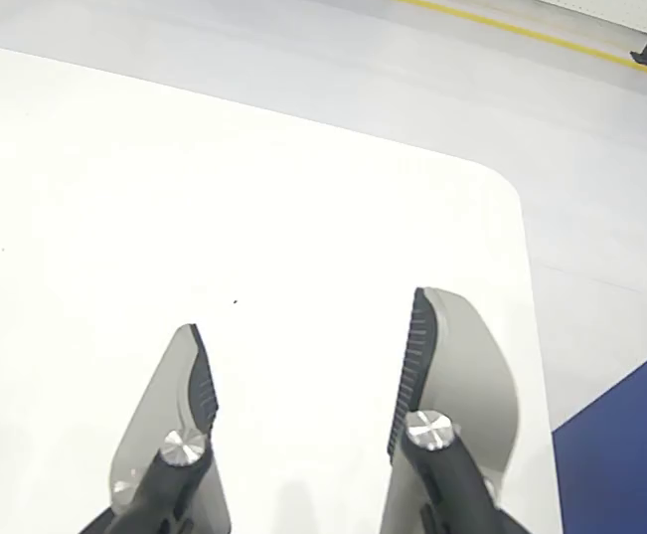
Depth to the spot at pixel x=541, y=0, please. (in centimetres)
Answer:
273.4 centimetres
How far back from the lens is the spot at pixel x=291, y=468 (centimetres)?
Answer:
26.8 centimetres
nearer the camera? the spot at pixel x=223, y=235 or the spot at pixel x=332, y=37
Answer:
the spot at pixel x=223, y=235
